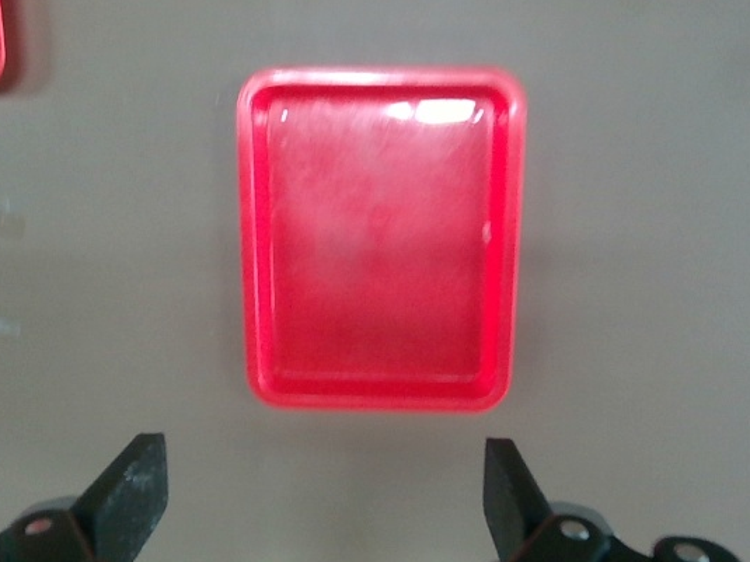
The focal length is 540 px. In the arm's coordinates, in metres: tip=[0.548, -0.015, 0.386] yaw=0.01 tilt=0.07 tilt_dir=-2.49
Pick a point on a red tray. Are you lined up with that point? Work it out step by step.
Red tray: at (380, 175)
Spot straight below the gripper: (373, 250)
Offset right in the image ≈ 0.008 m
Offset up in the image ≈ 0.074 m
Image right, in the arm's axes = (cos(yaw), sin(yaw)) = (cos(0.01), sin(0.01)) = (1.000, 0.010)
Image up, in the arm's axes = (-sin(yaw), cos(yaw)) = (-0.010, 1.000)
Move = offset right × image right + offset up × image up = 0.008 × (1.000, 0.010) + 0.074 × (-0.010, 1.000) = (0.007, 0.074) m
Target = tip + move = (0.548, -0.015) + (0.007, 0.074) = (0.555, 0.059) m
Length of the move = √(0.007² + 0.074²) = 0.074 m
Lined up (within 0.02 m)? 0.074 ≥ 0.02, so no
